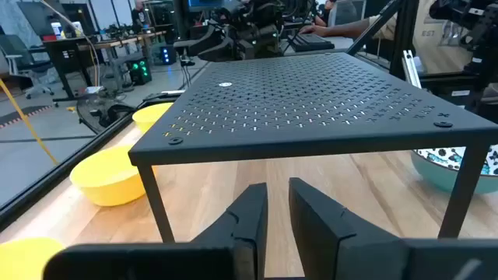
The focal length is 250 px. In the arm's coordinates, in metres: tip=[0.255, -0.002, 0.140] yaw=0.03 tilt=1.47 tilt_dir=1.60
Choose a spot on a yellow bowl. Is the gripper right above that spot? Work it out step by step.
Yellow bowl: pixel (104, 176)
Going straight down, the gripper lands: below the picture
Offset right in the picture ≈ -0.263 m
Offset up in the picture ≈ 0.256 m
Picture right, in the arm's axes = (cos(yaw), sin(yaw)) = (cos(0.03), sin(0.03)) = (1.000, 0.030)
Picture up, in the arm's axes = (-sin(yaw), cos(yaw)) = (-0.030, 1.000)
Move = offset right × picture right + offset up × picture up = -0.263 × (1.000, 0.030) + 0.256 × (-0.030, 1.000) = (-0.271, 0.248) m
Target = tip + move = (0.255, -0.002) + (-0.271, 0.248) = (-0.016, 0.246) m
Length of the move = √((-0.271)² + 0.248²) = 0.367 m
Lined up (within 0.02 m)? 0.367 ≥ 0.02, so no
